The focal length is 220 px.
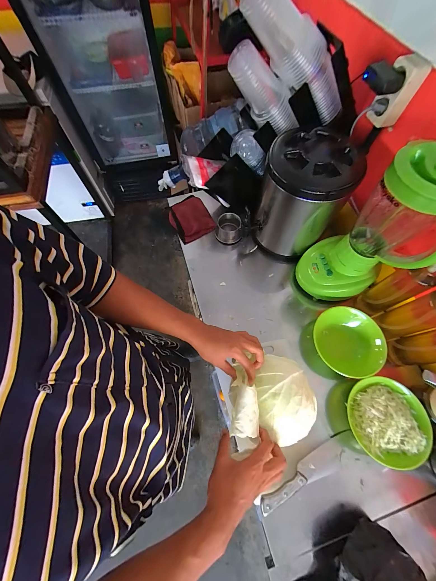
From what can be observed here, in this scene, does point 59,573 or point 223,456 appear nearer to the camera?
point 59,573

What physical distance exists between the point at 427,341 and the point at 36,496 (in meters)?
0.670

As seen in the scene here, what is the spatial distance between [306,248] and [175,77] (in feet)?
3.360

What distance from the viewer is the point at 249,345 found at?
45.4 cm

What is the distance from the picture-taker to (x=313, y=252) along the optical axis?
2.088ft

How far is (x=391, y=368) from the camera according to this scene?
23.33 inches

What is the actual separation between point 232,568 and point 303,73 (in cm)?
177.9

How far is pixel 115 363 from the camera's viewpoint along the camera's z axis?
1.007 ft

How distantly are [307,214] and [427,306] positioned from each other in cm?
33.1

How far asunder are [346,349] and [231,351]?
32.2cm

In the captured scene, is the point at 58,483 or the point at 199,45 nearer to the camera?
the point at 58,483

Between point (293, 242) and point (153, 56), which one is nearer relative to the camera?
point (293, 242)

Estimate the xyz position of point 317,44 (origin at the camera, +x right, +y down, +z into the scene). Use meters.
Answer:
(0.205, -0.505, 0.455)

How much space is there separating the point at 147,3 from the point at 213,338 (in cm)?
135.6

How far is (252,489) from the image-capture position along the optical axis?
0.357 metres

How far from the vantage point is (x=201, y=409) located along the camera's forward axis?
4.041ft

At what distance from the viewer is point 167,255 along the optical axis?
1645mm

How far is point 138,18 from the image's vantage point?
965 millimetres

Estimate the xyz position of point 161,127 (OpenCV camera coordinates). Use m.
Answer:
(-0.349, -1.012, 1.374)

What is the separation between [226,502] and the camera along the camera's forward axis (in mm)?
340

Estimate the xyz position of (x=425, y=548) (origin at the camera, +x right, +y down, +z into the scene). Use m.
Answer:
(0.430, 0.536, 0.460)

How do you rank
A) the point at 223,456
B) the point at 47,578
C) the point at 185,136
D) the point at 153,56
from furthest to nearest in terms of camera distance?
the point at 153,56
the point at 185,136
the point at 223,456
the point at 47,578

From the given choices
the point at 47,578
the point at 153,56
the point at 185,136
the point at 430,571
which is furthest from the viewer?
the point at 153,56
